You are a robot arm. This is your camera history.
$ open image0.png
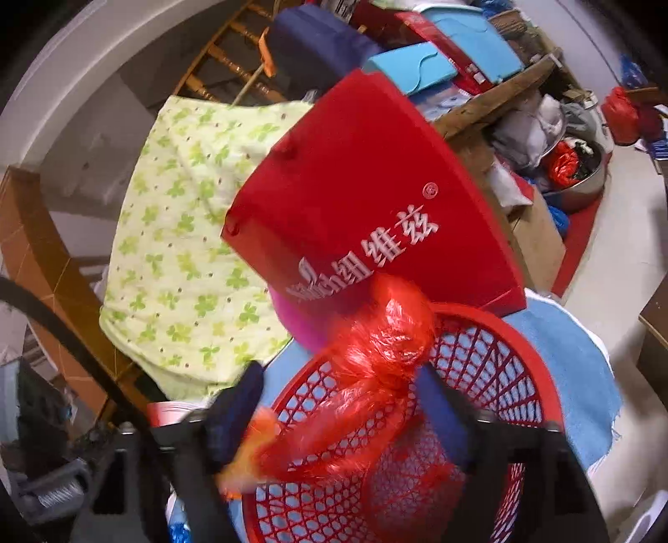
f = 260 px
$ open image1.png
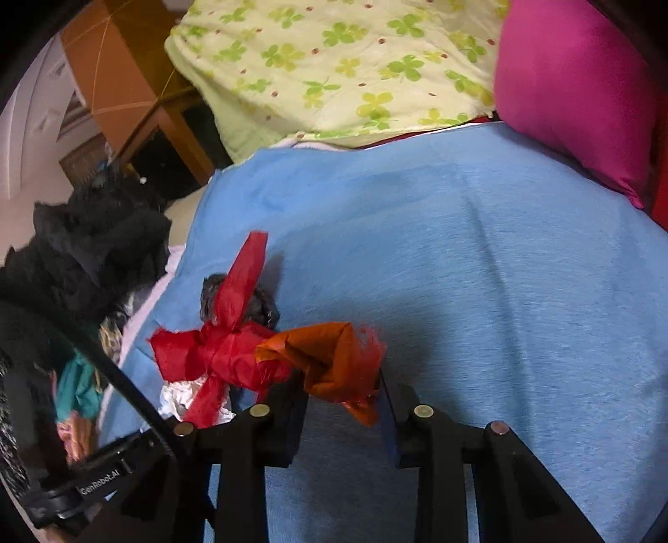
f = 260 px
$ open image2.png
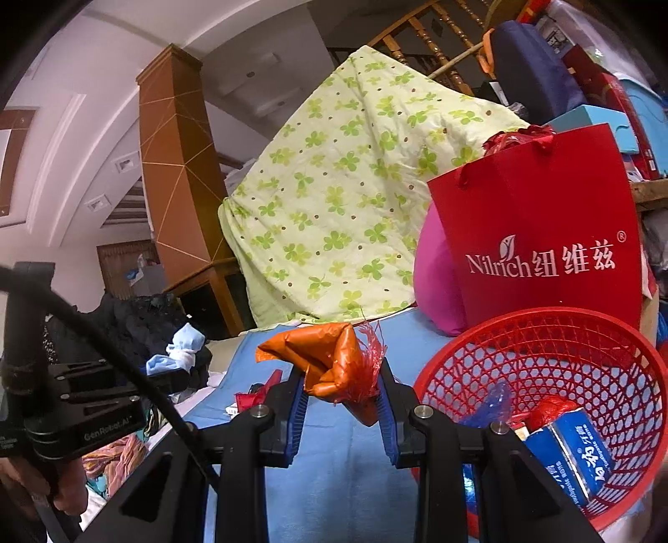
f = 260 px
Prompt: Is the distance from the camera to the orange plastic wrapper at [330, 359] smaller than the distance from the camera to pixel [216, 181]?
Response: Yes.

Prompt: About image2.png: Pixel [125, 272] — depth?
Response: 348.4 centimeters.

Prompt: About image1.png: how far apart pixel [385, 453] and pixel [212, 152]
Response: 100.9 centimeters.

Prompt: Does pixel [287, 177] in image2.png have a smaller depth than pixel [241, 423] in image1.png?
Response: No.

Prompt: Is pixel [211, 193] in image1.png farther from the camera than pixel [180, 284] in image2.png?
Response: No.

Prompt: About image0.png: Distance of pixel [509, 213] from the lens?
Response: 58.7 centimeters.

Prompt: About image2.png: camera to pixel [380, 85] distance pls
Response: 90.1 centimeters.

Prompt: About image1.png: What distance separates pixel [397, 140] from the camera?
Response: 44.4 centimeters.

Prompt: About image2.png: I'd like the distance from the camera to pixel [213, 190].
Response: 131.9 centimeters.

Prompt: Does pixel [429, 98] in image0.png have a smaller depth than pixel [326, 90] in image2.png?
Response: Yes.

